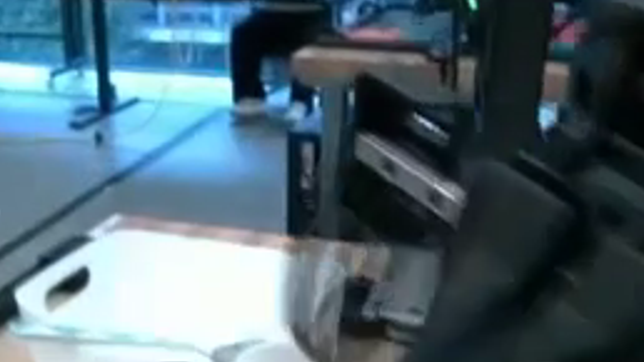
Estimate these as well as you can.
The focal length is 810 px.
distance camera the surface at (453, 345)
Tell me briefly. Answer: Approximately 18.6cm.
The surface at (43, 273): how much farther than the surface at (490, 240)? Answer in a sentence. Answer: It's 33.9cm farther away.
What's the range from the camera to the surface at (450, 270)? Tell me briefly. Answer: Roughly 20.7cm.
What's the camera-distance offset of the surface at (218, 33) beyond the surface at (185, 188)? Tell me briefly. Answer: Approximately 114.2cm.
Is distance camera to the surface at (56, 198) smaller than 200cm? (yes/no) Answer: no
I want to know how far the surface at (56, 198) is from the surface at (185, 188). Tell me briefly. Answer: Best guess: 57.7cm.
